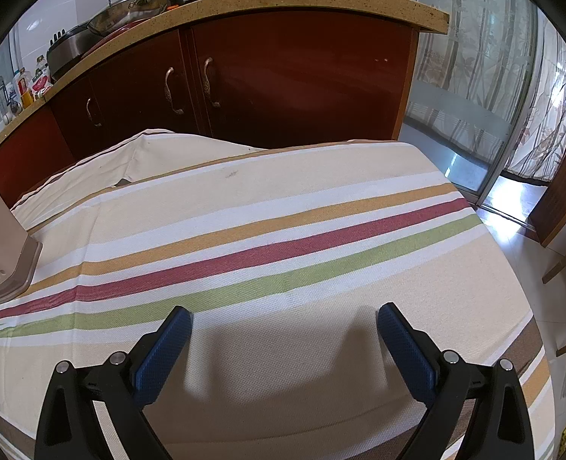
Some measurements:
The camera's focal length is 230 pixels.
**Question:** State how much farther from the camera pixel x=334, y=209 is than pixel x=272, y=406. (in mm) A rough figure will do.
**Answer:** 73

**Question:** State how much farther from the camera pixel x=104, y=301 is than pixel x=283, y=417. (in mm) A rough figure will do.
**Answer:** 32

**Question:** State how much farther from the camera pixel x=326, y=161 is than pixel x=267, y=269. (in mm) A rough figure will do.
**Answer:** 63

**Question:** Can you tell how far pixel x=331, y=386 is from the camera? (in mm) A rough figure will do.
**Answer:** 87

